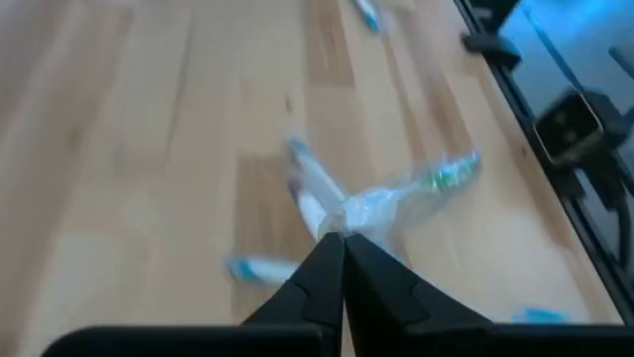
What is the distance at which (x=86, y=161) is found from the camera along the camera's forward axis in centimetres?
20.9

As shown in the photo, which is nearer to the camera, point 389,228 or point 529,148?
point 389,228

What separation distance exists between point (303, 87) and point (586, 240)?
227 millimetres

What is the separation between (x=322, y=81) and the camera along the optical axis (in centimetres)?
29.3

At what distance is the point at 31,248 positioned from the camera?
0.176m

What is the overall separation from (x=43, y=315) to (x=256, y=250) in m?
0.100

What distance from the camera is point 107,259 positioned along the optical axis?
182mm

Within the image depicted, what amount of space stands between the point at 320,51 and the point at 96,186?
0.201 metres

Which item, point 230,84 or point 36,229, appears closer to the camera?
point 36,229

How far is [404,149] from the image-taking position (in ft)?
0.884

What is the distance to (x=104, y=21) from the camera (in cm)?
27.9

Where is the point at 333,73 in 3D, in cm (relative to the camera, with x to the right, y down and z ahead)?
(1.3, -8.5, 30.2)

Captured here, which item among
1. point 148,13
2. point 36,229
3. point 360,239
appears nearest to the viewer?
point 360,239

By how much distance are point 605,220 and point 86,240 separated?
0.324 m

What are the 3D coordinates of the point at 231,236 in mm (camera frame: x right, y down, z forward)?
(-47, 31, 203)

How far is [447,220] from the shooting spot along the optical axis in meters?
0.241

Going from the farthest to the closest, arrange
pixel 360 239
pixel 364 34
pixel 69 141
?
pixel 364 34, pixel 69 141, pixel 360 239

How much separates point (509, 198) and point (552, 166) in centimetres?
5.0

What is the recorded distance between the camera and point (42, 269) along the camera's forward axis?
0.172 m

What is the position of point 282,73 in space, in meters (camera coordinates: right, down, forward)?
(-0.027, -0.081, 0.288)

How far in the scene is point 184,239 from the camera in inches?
7.71

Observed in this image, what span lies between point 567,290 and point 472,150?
111 millimetres

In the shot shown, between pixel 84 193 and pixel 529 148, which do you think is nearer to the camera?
pixel 84 193
